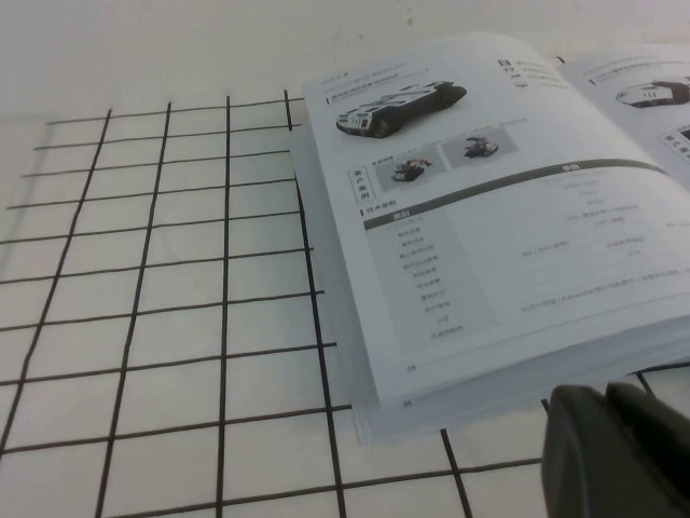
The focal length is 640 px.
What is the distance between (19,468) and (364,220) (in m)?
0.210

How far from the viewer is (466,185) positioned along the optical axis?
361 millimetres

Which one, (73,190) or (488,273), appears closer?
(488,273)

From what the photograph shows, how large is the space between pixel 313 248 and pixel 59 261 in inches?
6.36

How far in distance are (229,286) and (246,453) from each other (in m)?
0.117

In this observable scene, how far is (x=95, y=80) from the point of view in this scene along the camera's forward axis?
0.552 m

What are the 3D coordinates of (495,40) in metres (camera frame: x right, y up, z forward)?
(0.112, 0.167, 0.489)

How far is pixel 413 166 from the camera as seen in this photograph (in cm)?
38.7

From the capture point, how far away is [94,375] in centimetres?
33.7

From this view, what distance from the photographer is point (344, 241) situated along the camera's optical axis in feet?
1.186

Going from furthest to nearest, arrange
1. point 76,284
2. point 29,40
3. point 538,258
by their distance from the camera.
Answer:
1. point 29,40
2. point 76,284
3. point 538,258

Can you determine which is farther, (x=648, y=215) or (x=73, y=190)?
(x=73, y=190)

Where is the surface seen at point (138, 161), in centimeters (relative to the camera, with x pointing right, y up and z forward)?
(-16.1, 7.8, 50.3)

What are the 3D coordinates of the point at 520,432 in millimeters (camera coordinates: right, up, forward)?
(78, -76, 291)

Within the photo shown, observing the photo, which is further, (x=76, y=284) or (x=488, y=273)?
(x=76, y=284)

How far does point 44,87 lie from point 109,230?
0.646 ft

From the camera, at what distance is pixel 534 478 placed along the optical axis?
0.273 metres

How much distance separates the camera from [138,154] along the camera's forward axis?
0.511 metres

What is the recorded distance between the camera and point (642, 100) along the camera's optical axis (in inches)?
18.44

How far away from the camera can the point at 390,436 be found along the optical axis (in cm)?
29.3

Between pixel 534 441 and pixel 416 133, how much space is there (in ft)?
0.681

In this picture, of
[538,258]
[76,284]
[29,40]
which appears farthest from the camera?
[29,40]

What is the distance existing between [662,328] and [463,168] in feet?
0.472
